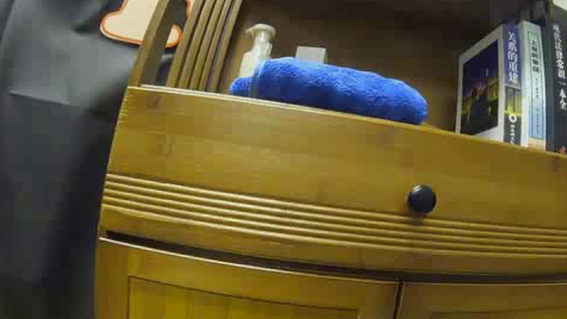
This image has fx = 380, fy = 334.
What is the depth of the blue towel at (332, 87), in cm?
37.1
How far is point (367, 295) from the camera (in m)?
0.302
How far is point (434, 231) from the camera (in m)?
0.312
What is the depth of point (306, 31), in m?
0.730
